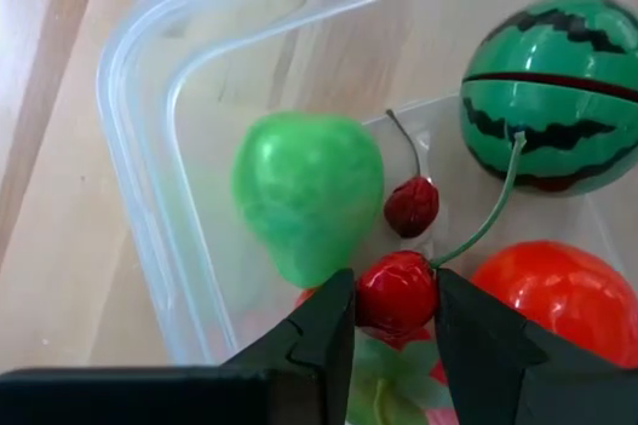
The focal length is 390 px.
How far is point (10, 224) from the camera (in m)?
0.16
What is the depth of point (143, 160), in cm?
15.9
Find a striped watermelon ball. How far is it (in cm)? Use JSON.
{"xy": [568, 90], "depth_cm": 9.7}
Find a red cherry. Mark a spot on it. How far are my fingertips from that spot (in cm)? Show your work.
Where the fingertips would meet: pixel (401, 290), depth ≈ 11.0 cm
Red cherry: pixel (397, 291), depth ≈ 9.6 cm
Forward = object depth - fingertip depth = 9.6 - 11.0 = -1.4 cm
Right of the fingertips ≈ -0.2 cm
Down from the fingertips ≈ -0.2 cm
Straight-line distance = √(forward² + right² + down²) = √((-1.4)² + (-0.2)² + (-0.2)²) = 1.4 cm
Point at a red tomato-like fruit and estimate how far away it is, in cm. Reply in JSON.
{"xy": [558, 297], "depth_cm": 10.7}
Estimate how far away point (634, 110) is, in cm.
9.6
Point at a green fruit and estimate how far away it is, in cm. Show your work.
Position in the image: (308, 195)
Opposite edges: (265, 116), (355, 249)
Size in the image = √((355 - 265)² + (249 - 116)²) = 161 px
Actual size ≈ 4.8 cm
Depth = focal length × actual size / size in the image = 390 × 4.8 / 161 = 11.6 cm
